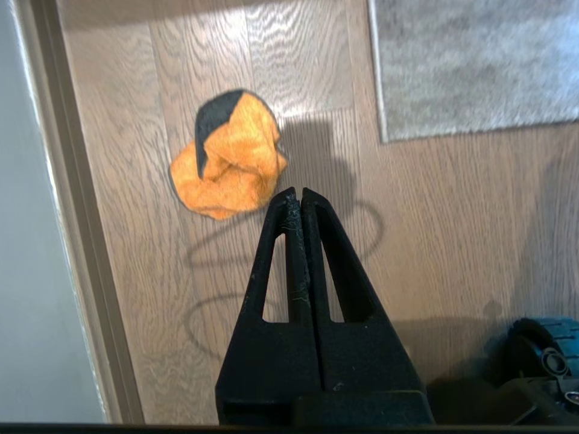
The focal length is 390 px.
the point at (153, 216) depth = 550 mm.
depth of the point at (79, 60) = 508 mm.
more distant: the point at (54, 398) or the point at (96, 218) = The point at (96, 218).
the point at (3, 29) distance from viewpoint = 412 mm.
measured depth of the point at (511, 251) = 574 mm.
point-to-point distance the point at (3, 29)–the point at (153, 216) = 273 mm.
